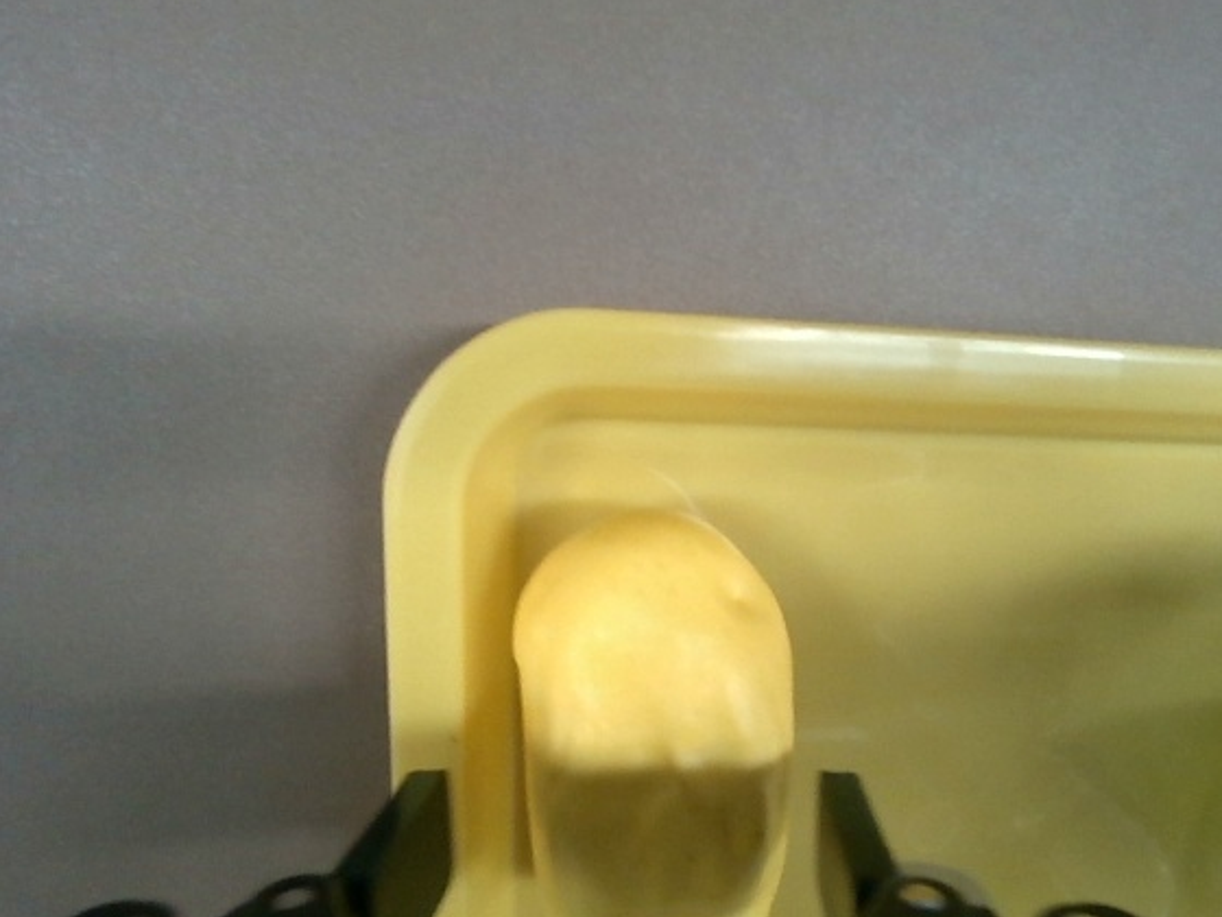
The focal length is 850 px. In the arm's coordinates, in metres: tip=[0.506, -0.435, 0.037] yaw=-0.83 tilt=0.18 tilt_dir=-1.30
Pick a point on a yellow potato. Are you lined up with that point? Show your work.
Yellow potato: at (655, 734)
Spot straight below the gripper: (634, 844)
Offset right in the picture ≈ 0.003 m
Offset up in the picture ≈ 0.028 m
Picture right, in the arm's axes = (cos(yaw), sin(yaw)) = (cos(-0.83), sin(-0.83)) = (0.675, -0.738)
Picture up, in the arm's axes = (-sin(yaw), cos(yaw)) = (0.738, 0.675)
Move = offset right × picture right + offset up × picture up = 0.003 × (0.675, -0.738) + 0.028 × (0.738, 0.675) = (0.023, 0.017) m
New position = tip + move = (0.506, -0.435) + (0.023, 0.017) = (0.529, -0.418) m
Distance to move = √(0.023² + 0.017²) = 0.029 m
Lined up (within 0.02 m)? 0.029 ≥ 0.02, so no
